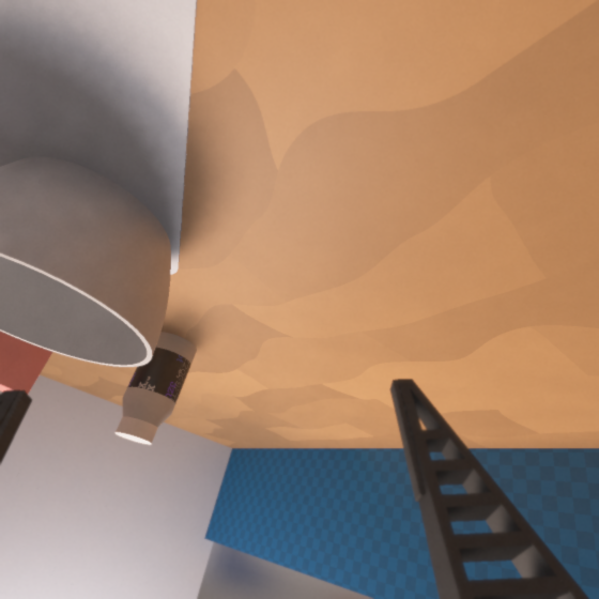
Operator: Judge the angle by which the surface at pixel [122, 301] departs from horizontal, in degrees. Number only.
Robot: 87
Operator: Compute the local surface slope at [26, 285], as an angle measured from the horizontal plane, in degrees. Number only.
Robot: 77
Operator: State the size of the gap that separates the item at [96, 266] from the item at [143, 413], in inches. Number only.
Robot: 3.3
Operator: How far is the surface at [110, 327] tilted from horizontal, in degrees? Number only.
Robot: 80
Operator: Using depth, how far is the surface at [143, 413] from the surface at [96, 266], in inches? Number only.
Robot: 7.6
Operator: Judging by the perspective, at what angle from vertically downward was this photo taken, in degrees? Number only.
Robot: 60
